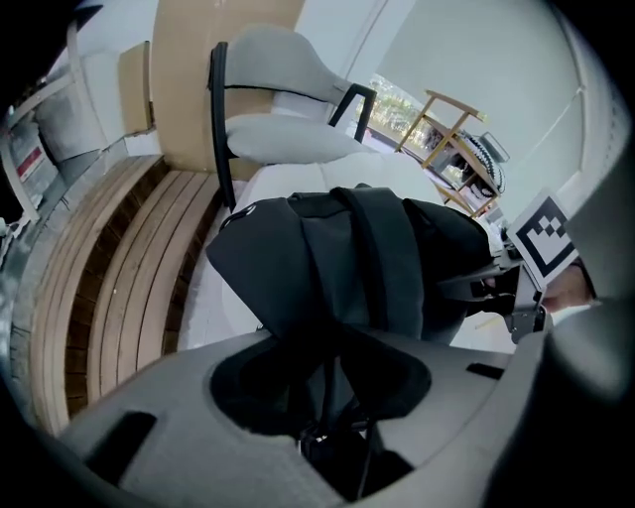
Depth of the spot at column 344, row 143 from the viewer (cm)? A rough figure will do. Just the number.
38

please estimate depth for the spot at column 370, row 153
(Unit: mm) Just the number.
396

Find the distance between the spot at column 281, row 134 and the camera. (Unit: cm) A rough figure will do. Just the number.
30

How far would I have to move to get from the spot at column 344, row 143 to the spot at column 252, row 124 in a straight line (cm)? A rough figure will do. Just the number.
26

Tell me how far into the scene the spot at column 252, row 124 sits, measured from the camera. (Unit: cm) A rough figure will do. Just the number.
30

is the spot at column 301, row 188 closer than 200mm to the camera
nope

